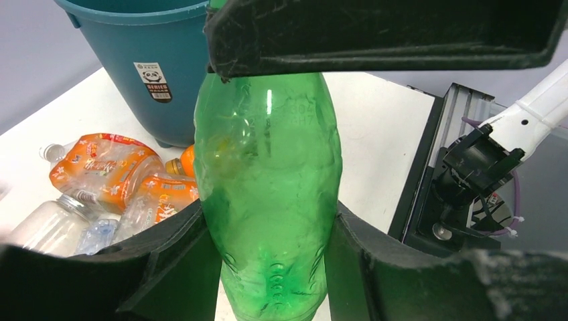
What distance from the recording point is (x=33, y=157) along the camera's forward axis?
510 mm

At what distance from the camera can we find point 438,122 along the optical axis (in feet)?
1.995

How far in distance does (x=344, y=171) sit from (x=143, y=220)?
334mm

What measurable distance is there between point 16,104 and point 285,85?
0.693 meters

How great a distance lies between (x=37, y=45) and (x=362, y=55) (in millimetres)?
695

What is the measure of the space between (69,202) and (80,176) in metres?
0.059

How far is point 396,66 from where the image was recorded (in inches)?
2.79

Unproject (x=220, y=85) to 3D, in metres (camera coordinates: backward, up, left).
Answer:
(-0.086, 0.023, 0.018)

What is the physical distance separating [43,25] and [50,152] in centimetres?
25.3

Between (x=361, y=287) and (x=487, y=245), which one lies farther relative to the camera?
(x=487, y=245)

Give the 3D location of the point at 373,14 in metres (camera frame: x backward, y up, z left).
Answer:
(-0.064, 0.033, -0.020)

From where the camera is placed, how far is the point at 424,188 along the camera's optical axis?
0.502 metres

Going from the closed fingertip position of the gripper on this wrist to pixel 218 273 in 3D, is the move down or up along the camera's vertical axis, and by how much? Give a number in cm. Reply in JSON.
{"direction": "down", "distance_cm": 3.2}

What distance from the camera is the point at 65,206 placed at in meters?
0.398

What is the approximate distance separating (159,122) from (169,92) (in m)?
0.079

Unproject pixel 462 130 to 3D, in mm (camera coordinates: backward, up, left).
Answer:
(-596, 71, -374)

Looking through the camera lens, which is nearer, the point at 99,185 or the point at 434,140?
the point at 99,185

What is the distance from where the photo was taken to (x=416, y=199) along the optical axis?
19.43 inches

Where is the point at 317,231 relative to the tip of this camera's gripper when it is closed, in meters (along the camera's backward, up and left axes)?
(0.048, -0.007, -0.017)

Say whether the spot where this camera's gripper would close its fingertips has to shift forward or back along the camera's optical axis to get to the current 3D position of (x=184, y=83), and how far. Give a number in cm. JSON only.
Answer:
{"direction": "forward", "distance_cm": 23.5}

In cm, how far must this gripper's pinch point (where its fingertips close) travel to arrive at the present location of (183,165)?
35.3

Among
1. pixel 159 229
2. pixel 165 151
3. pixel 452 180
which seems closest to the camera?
pixel 159 229

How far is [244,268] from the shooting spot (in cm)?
10.7

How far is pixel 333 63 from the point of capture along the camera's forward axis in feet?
0.235

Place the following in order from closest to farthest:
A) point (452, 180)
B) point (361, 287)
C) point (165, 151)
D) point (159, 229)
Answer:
point (361, 287) → point (159, 229) → point (452, 180) → point (165, 151)

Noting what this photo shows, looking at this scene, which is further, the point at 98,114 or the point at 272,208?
the point at 98,114

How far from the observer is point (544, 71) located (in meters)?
0.562
